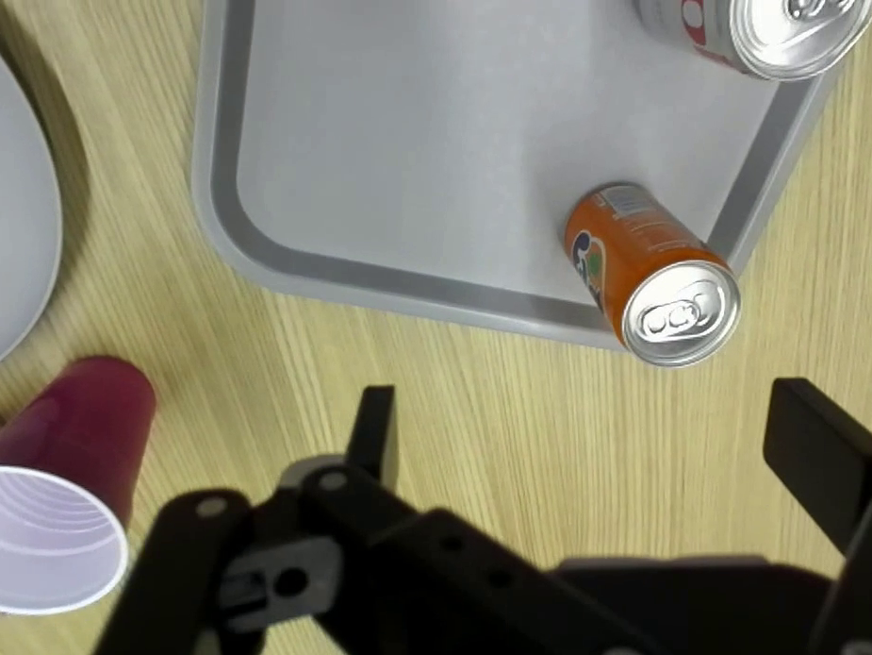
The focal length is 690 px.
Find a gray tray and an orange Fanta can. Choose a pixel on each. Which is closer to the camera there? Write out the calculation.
Gray tray: at (409, 190), depth ≈ 36.9 cm
Orange Fanta can: at (649, 260), depth ≈ 29.9 cm
Comparison: 29.9 < 36.9
Answer: orange Fanta can
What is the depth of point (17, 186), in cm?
34.4
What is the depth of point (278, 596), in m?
0.103
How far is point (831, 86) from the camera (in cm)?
35.3
